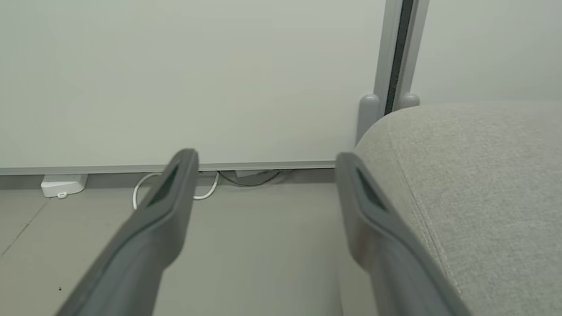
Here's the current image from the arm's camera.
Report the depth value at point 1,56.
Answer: Point 1,56 is at a depth of 63.4 cm.
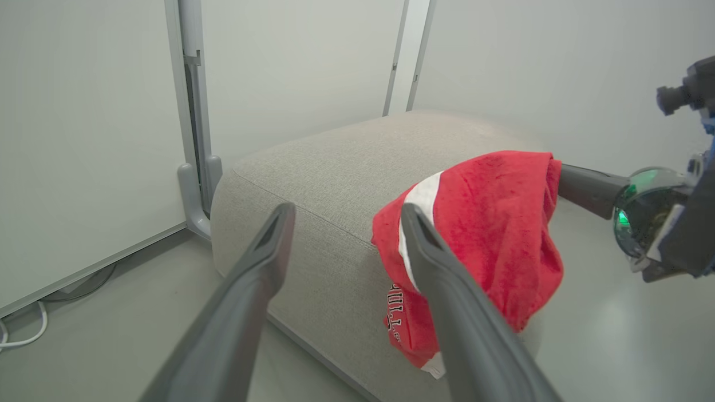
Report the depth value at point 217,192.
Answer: Point 217,192 is at a depth of 50.3 cm.
